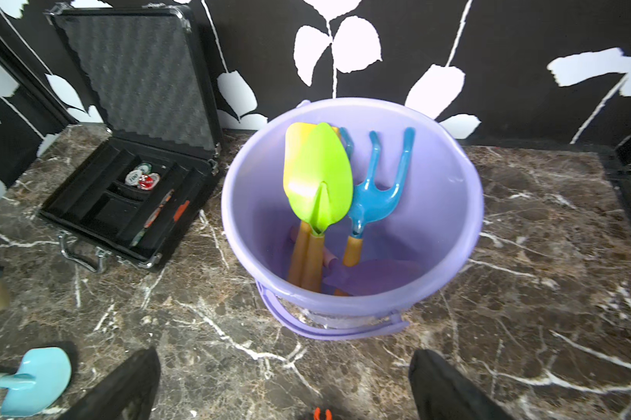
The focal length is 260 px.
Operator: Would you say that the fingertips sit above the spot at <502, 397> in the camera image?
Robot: yes
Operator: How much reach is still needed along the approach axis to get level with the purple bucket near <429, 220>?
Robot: 16.6 cm
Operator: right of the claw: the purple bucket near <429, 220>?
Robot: yes
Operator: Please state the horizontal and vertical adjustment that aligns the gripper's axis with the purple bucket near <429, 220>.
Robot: right 14.6 cm, down 3.5 cm
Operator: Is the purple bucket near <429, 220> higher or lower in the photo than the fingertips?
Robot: higher
